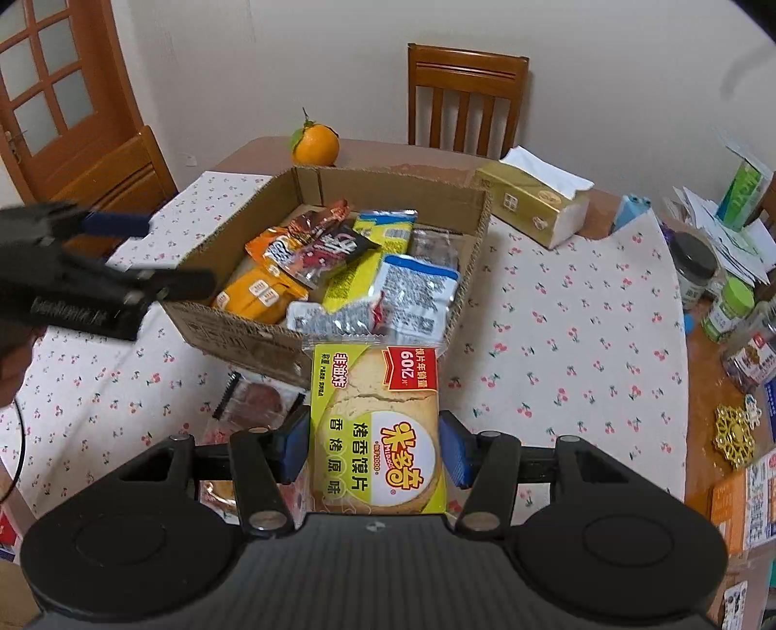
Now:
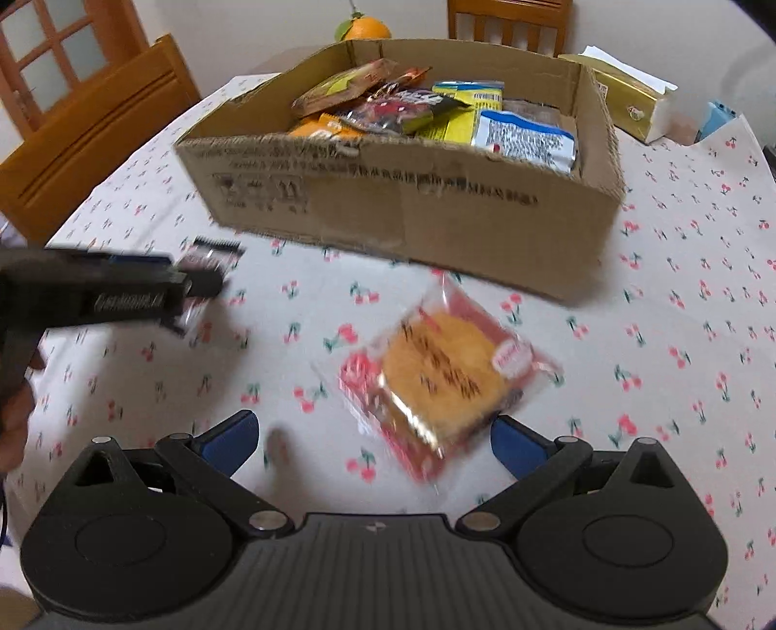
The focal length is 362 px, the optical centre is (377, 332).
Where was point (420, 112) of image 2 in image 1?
[336, 263]
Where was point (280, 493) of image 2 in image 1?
hidden
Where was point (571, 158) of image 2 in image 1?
[450, 299]
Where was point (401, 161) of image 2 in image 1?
[297, 344]
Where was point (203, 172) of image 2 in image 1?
[178, 317]
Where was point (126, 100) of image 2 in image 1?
[111, 189]
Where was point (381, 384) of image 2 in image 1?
hidden
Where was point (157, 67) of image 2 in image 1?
[138, 159]
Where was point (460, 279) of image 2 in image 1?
hidden
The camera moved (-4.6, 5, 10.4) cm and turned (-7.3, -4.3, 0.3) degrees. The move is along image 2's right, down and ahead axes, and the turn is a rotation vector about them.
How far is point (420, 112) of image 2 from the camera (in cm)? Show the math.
Match in image 1: (336, 263)
Lens distortion: too large to triangulate
Depth ≈ 21.4 cm
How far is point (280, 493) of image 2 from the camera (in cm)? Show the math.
Match in image 1: hidden, so can't triangulate
Depth ≈ 14.6 cm
